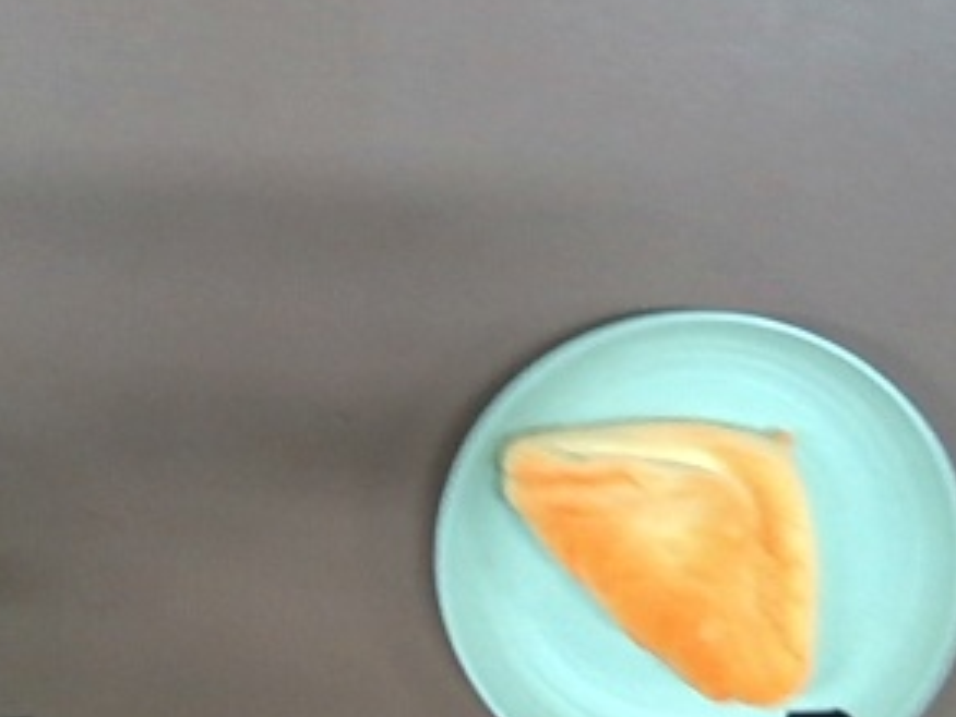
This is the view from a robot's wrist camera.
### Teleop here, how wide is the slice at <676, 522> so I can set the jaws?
9 cm

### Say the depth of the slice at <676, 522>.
46 cm

